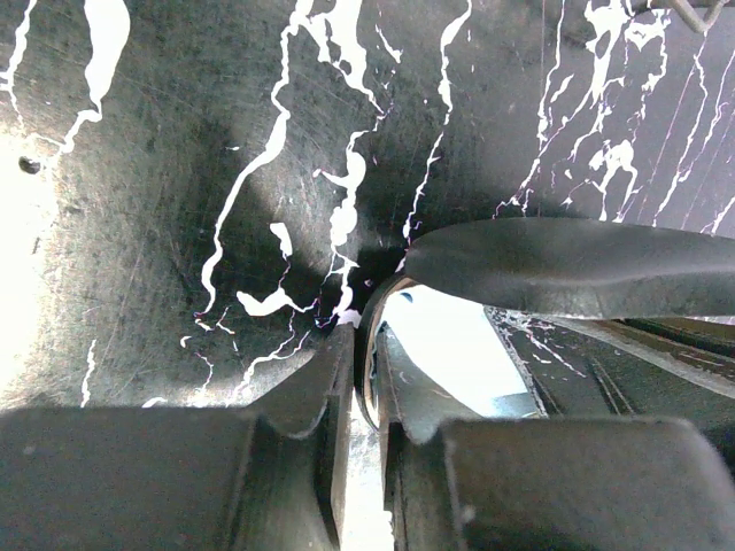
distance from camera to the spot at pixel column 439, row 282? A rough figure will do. 0.13 m.
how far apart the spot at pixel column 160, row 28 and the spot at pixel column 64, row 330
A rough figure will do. 0.08 m.
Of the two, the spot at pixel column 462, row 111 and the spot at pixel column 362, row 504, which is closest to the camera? The spot at pixel column 462, row 111.
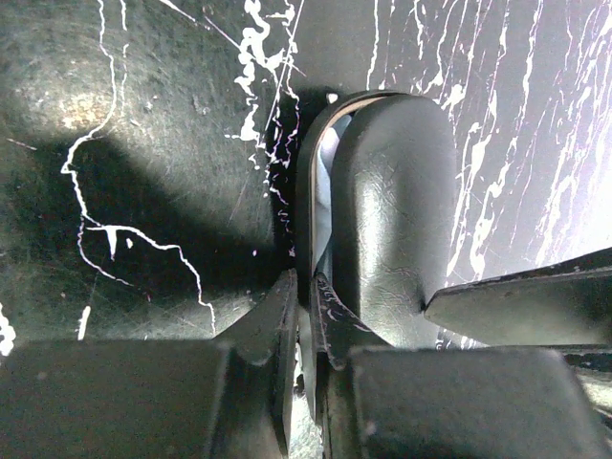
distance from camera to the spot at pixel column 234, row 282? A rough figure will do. 0.14 m.
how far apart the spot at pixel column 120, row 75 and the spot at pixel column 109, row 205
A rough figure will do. 0.03 m.
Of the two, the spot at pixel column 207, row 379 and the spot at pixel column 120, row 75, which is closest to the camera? The spot at pixel column 207, row 379.
